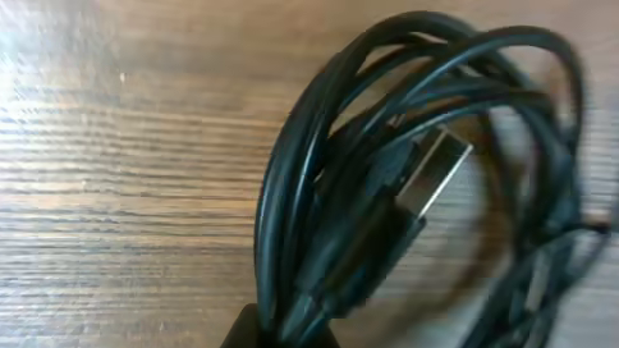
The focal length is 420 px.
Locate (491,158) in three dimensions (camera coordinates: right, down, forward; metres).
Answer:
(0.061, -0.005, 0.142)

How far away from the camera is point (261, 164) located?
128 mm

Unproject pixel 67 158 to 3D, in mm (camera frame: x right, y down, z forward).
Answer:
(-70, -5, 116)

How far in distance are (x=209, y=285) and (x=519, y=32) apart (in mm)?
118

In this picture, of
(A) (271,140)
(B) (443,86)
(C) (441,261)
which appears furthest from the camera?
(C) (441,261)

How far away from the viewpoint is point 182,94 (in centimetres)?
12.0

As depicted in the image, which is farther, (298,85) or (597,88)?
(597,88)

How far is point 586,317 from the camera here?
0.166 meters

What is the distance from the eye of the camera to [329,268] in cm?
8.7

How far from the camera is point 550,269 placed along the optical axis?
143 millimetres

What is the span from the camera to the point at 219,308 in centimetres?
13.3

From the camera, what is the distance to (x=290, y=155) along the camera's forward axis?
0.090 metres

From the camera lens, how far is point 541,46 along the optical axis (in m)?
0.128

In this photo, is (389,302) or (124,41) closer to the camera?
(124,41)

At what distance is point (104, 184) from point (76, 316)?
4.3 centimetres

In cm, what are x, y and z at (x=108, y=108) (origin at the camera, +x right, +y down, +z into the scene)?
(-5.8, -1.9, 11.6)

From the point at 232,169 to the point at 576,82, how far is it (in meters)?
0.115

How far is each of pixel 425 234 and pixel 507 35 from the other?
6.7cm

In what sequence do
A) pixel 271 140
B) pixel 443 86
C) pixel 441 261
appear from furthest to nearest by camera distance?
pixel 441 261 → pixel 271 140 → pixel 443 86

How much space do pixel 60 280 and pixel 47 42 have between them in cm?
7.0

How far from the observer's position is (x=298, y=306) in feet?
0.272

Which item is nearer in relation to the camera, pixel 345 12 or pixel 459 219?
pixel 345 12
